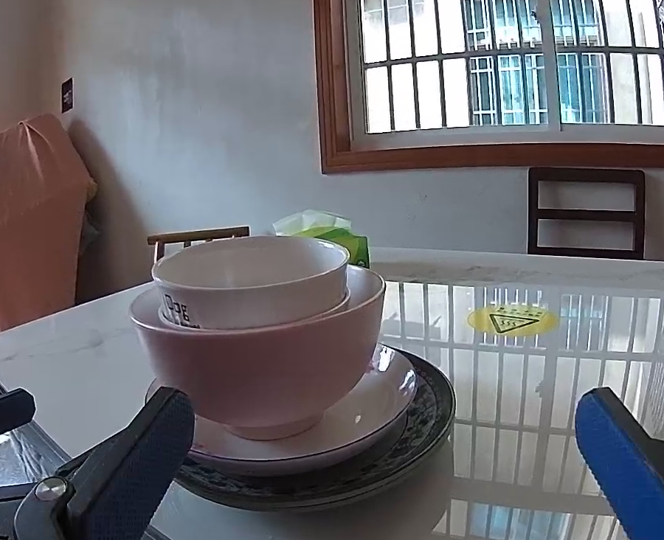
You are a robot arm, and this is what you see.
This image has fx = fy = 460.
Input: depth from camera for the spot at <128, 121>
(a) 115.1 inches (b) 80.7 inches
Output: b
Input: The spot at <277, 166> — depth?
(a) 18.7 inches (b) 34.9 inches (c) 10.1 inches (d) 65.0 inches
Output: d
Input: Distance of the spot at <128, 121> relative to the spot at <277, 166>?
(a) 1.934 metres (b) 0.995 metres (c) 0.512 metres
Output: b
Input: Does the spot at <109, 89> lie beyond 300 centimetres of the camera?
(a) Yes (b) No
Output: b
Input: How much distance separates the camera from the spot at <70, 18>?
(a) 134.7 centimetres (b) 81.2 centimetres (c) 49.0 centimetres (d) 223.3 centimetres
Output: d
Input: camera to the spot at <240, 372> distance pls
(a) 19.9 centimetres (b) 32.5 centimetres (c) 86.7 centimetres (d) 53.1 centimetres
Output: a
